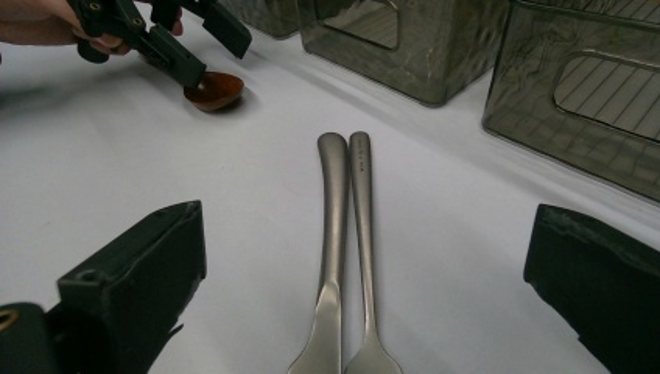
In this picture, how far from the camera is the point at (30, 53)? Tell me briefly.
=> The point at (30, 53) is at a depth of 386 millimetres.
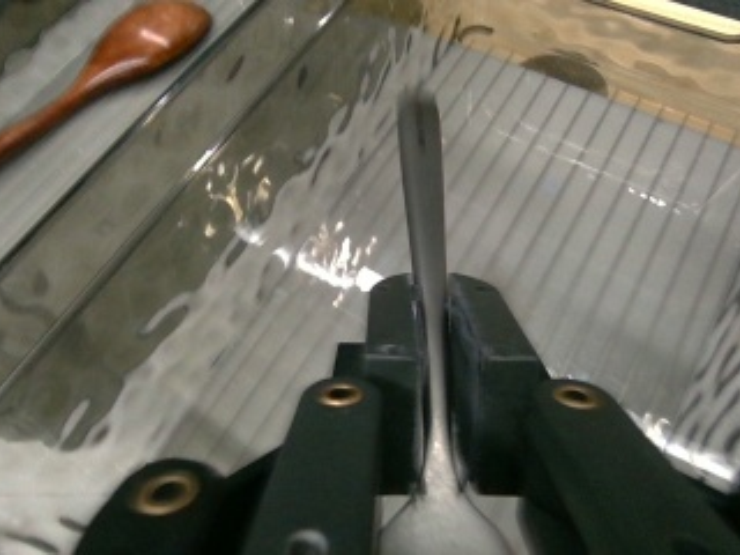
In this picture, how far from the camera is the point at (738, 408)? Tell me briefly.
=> The point at (738, 408) is at a depth of 130 millimetres.
